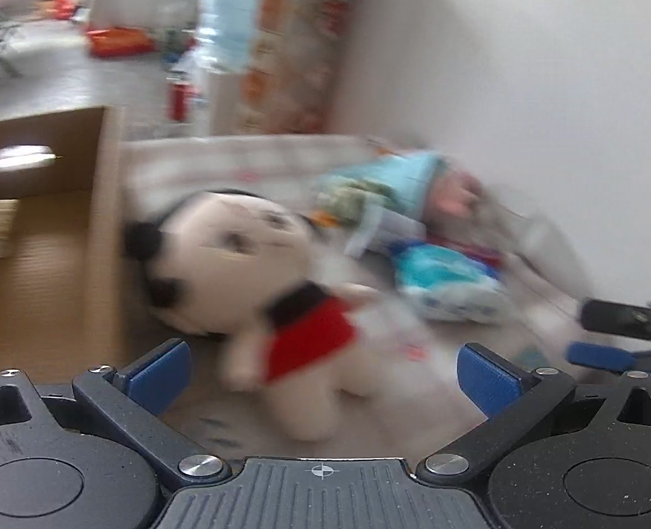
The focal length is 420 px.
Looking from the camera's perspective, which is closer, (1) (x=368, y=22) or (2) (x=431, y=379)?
(2) (x=431, y=379)

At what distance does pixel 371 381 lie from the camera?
313 millimetres

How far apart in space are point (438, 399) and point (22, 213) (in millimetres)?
479

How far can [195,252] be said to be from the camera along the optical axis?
273 mm

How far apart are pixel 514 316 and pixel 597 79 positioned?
31.1cm

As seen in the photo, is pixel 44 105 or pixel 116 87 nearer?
pixel 44 105

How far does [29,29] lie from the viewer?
209.1 centimetres

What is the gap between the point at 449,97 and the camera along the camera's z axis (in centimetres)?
63.3

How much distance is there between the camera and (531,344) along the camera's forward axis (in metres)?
0.39

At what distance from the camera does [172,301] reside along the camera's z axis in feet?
0.88

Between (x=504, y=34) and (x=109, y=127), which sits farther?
(x=504, y=34)

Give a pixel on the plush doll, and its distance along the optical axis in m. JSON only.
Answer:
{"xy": [268, 281], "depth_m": 0.284}

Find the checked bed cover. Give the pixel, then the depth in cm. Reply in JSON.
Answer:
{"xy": [235, 159], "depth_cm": 54.5}

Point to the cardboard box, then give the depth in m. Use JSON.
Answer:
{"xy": [101, 236], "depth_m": 0.251}

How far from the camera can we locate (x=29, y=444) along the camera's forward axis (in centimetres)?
5.9

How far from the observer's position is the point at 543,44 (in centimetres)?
45.1

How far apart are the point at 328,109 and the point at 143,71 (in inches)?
50.51

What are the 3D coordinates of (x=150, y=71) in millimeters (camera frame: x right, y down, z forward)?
(-843, -918, 1729)

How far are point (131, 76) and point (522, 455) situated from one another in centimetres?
207.3

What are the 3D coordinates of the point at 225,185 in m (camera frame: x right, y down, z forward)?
(-0.125, -0.098, 0.503)
